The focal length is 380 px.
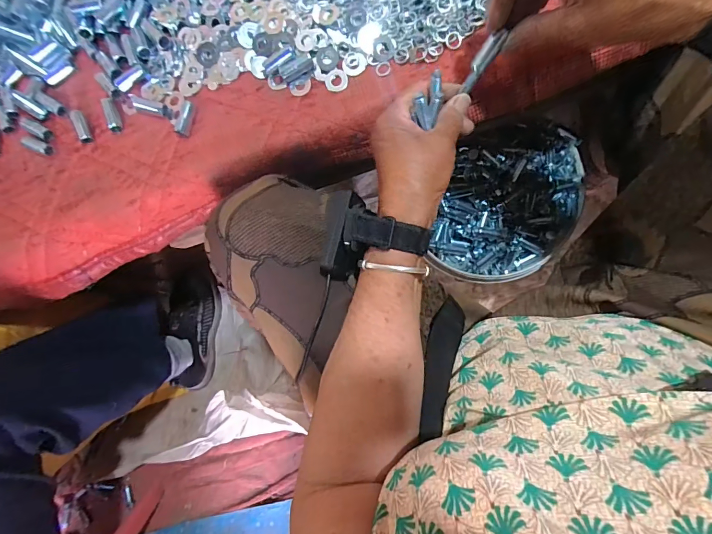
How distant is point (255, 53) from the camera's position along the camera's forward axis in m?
0.372

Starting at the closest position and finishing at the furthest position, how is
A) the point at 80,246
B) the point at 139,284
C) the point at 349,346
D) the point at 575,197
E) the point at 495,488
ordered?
1. the point at 495,488
2. the point at 349,346
3. the point at 80,246
4. the point at 575,197
5. the point at 139,284

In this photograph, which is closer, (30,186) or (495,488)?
(495,488)

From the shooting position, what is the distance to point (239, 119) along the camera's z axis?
382 millimetres

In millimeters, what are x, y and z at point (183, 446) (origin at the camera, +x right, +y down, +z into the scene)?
(-360, 376, 794)

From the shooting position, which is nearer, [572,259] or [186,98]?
[186,98]

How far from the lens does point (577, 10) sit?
24.2 centimetres

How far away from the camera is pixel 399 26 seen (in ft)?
1.133

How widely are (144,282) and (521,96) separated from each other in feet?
2.850

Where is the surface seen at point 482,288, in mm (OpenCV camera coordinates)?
(260, 45, 779)

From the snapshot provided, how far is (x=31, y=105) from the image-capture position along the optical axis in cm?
40.6

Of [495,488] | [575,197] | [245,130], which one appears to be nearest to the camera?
[495,488]

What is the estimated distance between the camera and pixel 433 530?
0.659 feet

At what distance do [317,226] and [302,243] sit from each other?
0.077 ft

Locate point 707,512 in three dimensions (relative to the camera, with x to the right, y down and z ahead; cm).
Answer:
(16.2, 11.3, 17.4)

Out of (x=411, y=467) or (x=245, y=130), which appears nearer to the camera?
(x=411, y=467)

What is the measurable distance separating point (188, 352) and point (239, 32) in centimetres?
61.9

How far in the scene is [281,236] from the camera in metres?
0.324

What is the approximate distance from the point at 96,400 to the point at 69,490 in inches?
19.57

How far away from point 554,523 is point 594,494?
2.9 centimetres

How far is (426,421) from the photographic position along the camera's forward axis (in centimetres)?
32.9

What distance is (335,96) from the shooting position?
0.362m

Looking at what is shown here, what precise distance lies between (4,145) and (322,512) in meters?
0.507
